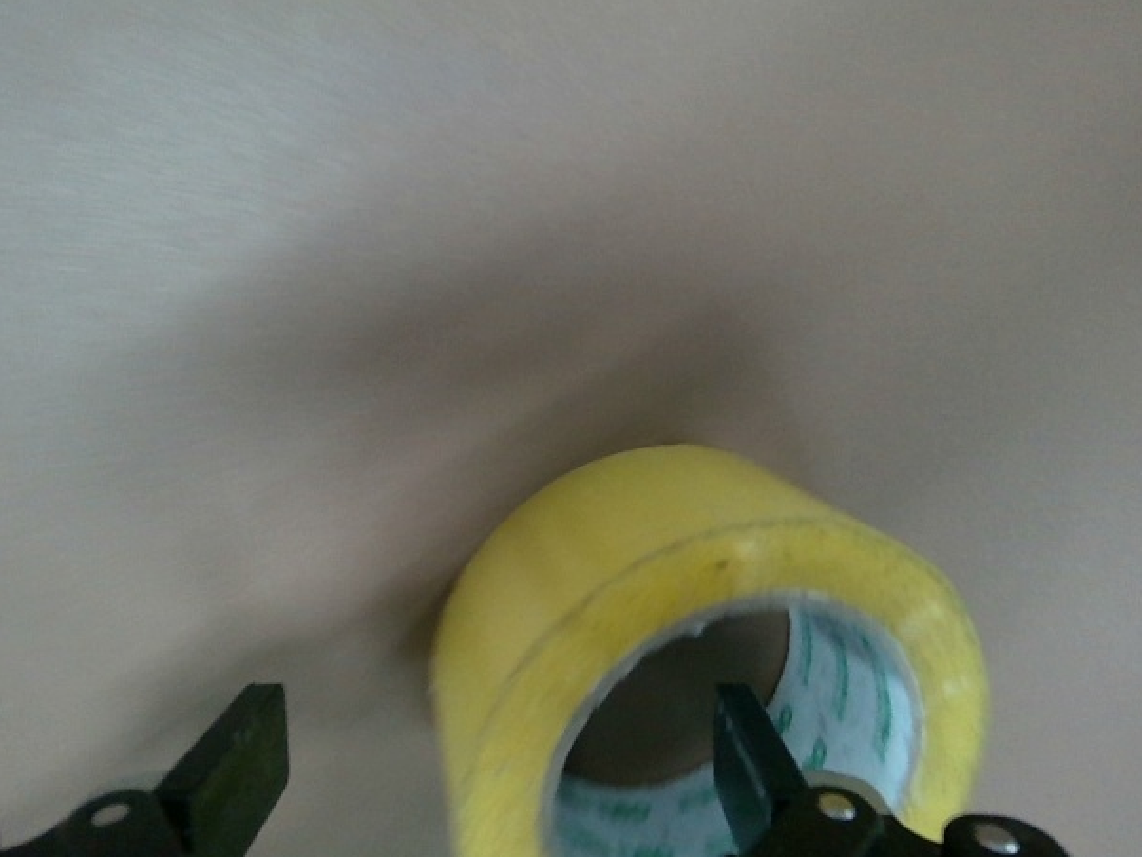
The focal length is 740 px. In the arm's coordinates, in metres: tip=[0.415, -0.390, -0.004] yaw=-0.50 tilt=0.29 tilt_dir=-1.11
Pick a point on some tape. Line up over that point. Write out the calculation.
Tape: pixel (662, 542)
Going straight down, the gripper lands at: (501, 700)
Error right in the image ≈ 0.022 m
Error up in the image ≈ 0.051 m
Image right, in the arm's axes = (cos(yaw), sin(yaw)) = (cos(-0.50), sin(-0.50)) = (0.878, -0.479)
Image up, in the arm's axes = (-sin(yaw), cos(yaw)) = (0.479, 0.878)
Move = error right × image right + error up × image up = 0.022 × (0.878, -0.479) + 0.051 × (0.479, 0.878) = (0.044, 0.034) m
Target = tip + move = (0.415, -0.390) + (0.044, 0.034) = (0.459, -0.356) m
Distance to move = √(0.044² + 0.034²) = 0.056 m
Lined up already (within 0.02 m)? 0.056 ≥ 0.02, so no
